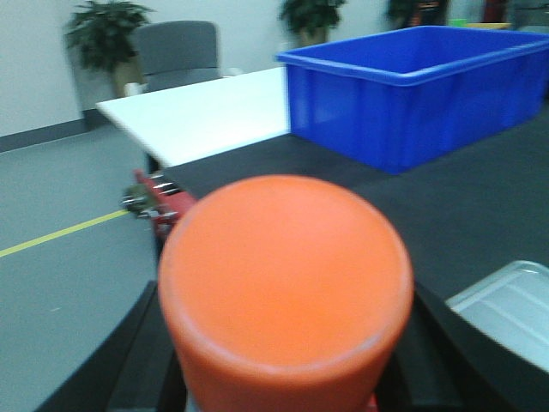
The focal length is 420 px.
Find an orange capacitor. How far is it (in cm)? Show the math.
Position in the image: (286, 283)
Endpoints: (159, 293), (412, 293)
Size in the image = 412 - 159 = 253 px
True size ≈ 4.6 cm
Distance = focal length × true size / size in the image = 420 × 4.6 / 253 = 7.6 cm
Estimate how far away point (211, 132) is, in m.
1.038
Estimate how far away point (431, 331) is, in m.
0.090
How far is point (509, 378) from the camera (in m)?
0.070
